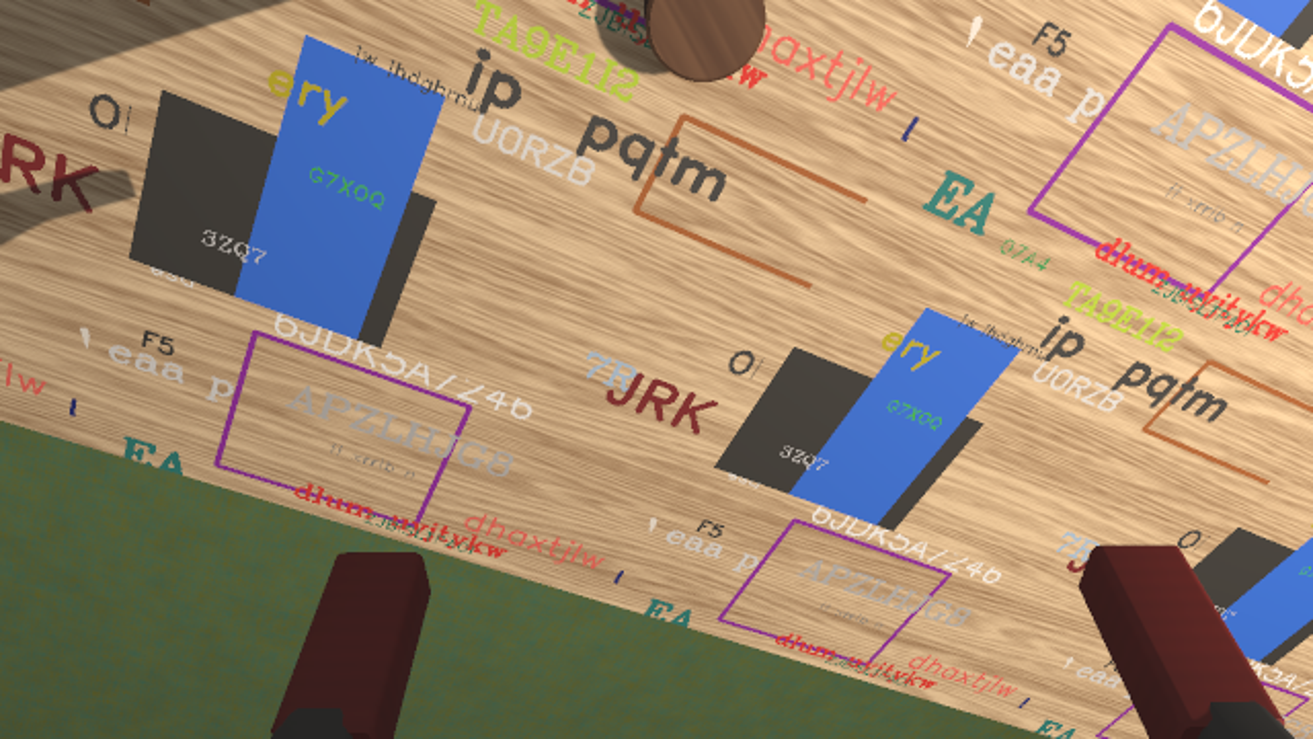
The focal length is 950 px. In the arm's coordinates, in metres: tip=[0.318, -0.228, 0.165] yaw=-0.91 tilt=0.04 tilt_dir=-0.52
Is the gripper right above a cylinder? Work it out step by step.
Cylinder: pixel (704, 35)
Where the gripper would land: (668, 34)
Gap right in the picture ≈ 0.012 m
Gap up in the picture ≈ -0.001 m
Picture right, in the arm's axes = (cos(yaw), sin(yaw)) = (cos(-0.91), sin(-0.91)) = (0.614, -0.790)
Picture up, in the arm's axes = (-sin(yaw), cos(yaw)) = (0.790, 0.614)
Move = gap right * picture right + gap up * picture up = 0.012 * (0.614, -0.790) + (-0.001) * (0.790, 0.614) = (0.007, -0.010) m
Goal = tip + move = (0.318, -0.228) + (0.007, -0.010) = (0.325, -0.238) m
Length of the move = sqrt(0.007^2 + (-0.010)^2) = 0.012 m
Lined up (within 0.02 m)? 0.012 < 0.02, so yes
